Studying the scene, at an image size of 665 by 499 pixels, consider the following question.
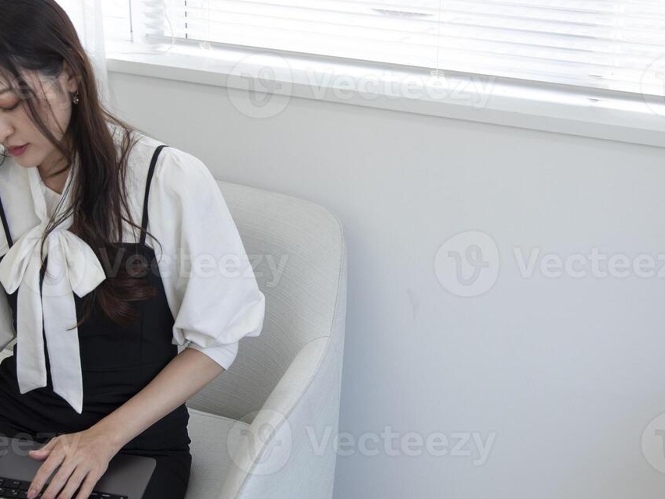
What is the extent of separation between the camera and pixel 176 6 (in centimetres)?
200

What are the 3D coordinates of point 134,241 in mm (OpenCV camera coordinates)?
(-306, -13, 1459)

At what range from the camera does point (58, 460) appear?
1.36 metres

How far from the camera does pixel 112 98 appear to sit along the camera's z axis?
1984 millimetres

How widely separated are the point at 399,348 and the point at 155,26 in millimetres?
861

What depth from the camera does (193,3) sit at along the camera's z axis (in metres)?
1.98

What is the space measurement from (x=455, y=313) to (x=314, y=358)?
14.2 inches

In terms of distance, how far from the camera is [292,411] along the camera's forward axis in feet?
4.61

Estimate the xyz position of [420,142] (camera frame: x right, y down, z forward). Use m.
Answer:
(0.16, -0.19, 1.72)

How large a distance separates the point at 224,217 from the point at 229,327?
0.17 metres

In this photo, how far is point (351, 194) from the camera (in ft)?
5.94

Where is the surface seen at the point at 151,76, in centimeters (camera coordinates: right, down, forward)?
(-37, -35, 193)

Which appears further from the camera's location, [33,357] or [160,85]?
[160,85]

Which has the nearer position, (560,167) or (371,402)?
(560,167)

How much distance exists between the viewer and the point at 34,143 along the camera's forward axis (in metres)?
1.39

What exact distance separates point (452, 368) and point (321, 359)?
1.23 ft

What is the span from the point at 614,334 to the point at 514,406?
243 millimetres

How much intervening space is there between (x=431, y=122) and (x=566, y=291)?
0.38 metres

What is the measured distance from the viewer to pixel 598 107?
1596 mm

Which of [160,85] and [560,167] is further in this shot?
[160,85]

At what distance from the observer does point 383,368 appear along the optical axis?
188cm
